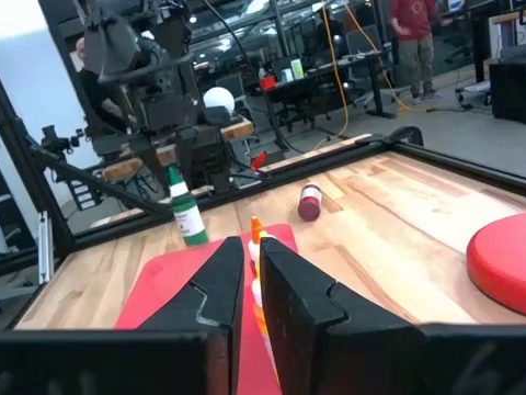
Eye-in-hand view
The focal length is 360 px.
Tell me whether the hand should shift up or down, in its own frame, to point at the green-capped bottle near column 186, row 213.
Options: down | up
down
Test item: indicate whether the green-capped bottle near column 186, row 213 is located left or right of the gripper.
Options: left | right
left
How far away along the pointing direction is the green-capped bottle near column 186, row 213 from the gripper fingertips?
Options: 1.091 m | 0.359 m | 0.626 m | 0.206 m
0.359 m
